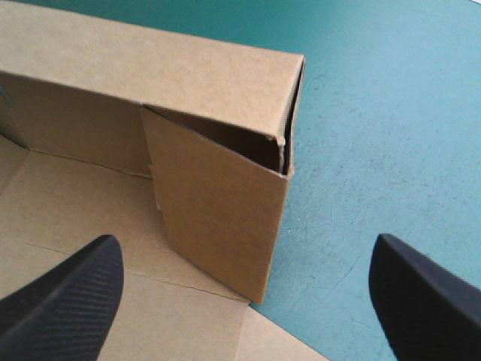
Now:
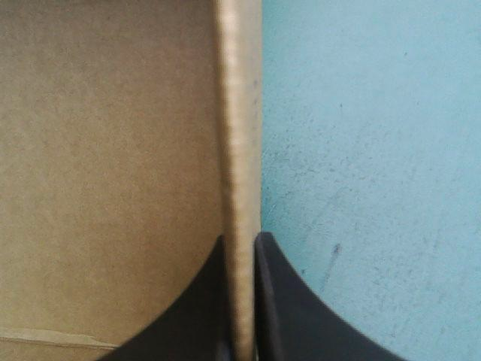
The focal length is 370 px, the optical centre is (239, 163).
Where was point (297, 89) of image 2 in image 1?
[397, 108]
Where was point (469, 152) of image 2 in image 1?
out of view
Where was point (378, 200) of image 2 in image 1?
[468, 221]
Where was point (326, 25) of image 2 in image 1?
[428, 61]
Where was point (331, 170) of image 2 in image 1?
[425, 185]
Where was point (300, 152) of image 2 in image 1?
[395, 163]
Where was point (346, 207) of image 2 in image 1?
[437, 222]
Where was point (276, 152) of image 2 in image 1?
[372, 159]
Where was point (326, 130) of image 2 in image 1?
[422, 149]
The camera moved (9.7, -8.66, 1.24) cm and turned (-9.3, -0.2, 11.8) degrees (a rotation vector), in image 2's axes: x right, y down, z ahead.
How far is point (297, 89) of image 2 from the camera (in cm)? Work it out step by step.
Same point in image 1: (397, 108)
Lens distortion: small
With the camera's turn undone = (397, 108) rotated by (9.3, 0.2, -11.8) degrees = (384, 11)
Shift in x = 384 - 297 = 87 px
Pixels from centre = 384 - 239 = 145 px
Depth = (focal length * move right - pixels from centre * move ahead) / shift = (370 * 9.7 - 145 * 1.24) / 87 = (3589 - 179.8) / 87 = 3409.2 / 87 = 39.2 cm
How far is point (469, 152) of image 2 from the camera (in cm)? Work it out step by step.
Same point in image 1: out of view, so can't triangulate
Estimated depth ~ 36.6 cm
